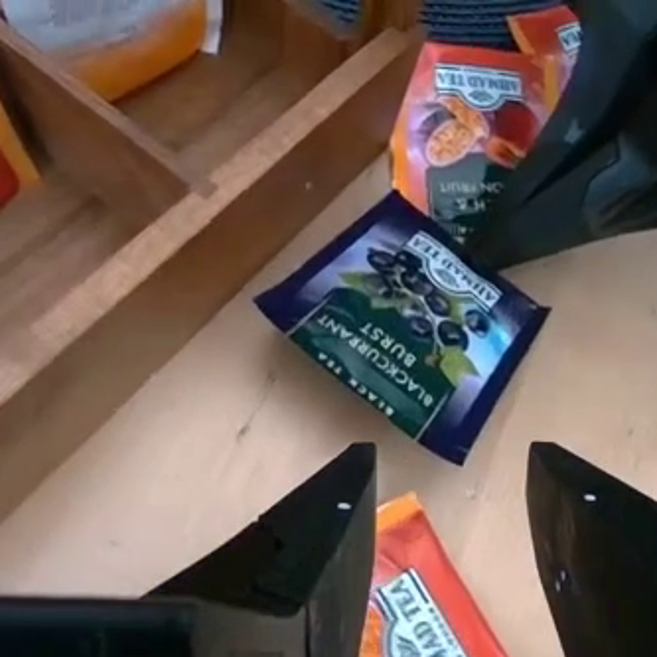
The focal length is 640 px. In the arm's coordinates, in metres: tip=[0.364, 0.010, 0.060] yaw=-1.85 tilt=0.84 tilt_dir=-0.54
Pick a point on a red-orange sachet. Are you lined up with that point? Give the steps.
Red-orange sachet: pixel (399, 632)
Spot straight below the gripper: (352, 535)
Error right in the image: about 0.012 m
Error up in the image: about -0.023 m
Image right, in the arm's axes = (cos(yaw), sin(yaw)) = (cos(-1.85), sin(-1.85)) = (-0.276, -0.961)
Image up, in the arm's axes = (-sin(yaw), cos(yaw)) = (0.961, -0.276)
Move = error right * image right + error up * image up = 0.012 * (-0.276, -0.961) + (-0.023) * (0.961, -0.276) = (-0.025, -0.005) m
Target = tip + move = (0.364, 0.010) + (-0.025, -0.005) = (0.339, 0.005) m
Length of the move = sqrt((-0.025)^2 + (-0.005)^2) = 0.025 m
Lined up (within 0.02 m)? 0.025 >= 0.02, so no
